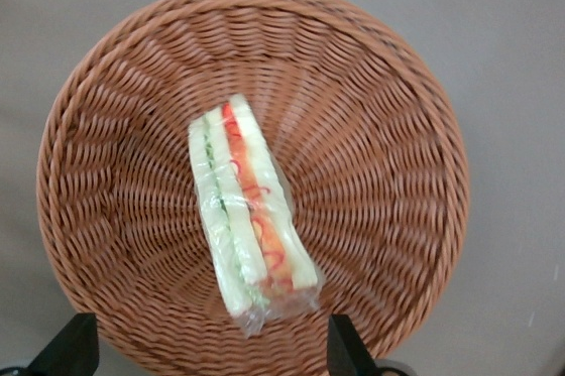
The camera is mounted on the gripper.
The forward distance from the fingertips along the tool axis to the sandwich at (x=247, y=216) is 6.0 cm.
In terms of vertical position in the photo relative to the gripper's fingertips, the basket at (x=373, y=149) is further up.
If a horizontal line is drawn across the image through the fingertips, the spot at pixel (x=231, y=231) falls above it.
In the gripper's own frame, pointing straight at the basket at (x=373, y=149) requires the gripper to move up.
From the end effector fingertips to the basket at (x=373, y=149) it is 19.0 cm.
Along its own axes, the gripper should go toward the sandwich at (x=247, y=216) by 1.4 cm to the right and 3.1 cm up.
